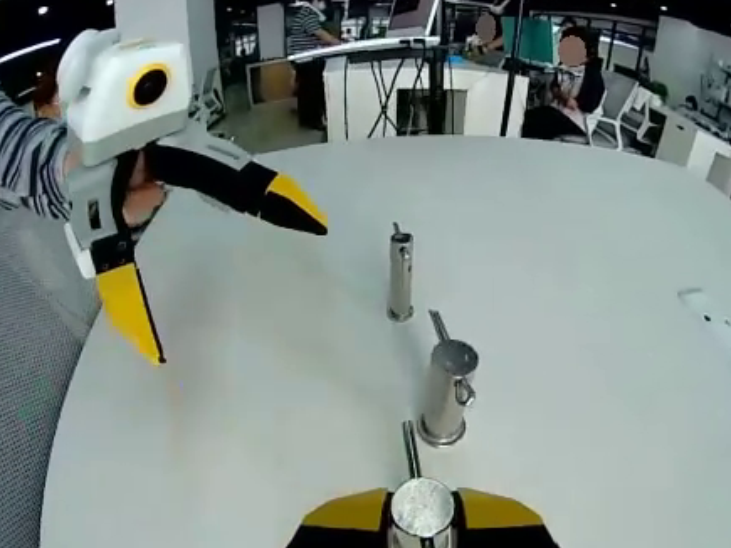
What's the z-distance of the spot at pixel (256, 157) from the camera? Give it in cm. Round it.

Roughly 55 cm

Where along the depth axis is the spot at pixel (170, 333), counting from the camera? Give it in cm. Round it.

Roughly 25 cm

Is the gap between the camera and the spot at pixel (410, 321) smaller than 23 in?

Yep

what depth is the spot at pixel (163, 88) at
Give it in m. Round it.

Roughly 0.16 m

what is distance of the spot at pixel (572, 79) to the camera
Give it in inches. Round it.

Roughly 70 in

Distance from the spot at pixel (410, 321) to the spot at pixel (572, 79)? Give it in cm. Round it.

Roughly 240 cm

